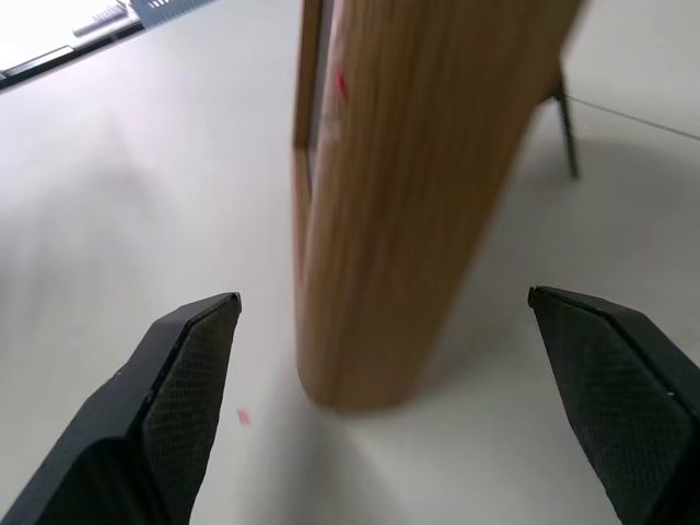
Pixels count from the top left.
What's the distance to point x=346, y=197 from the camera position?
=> 0.083 m
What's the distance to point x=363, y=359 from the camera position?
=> 0.107 m
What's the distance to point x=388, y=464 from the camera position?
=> 0.111 m
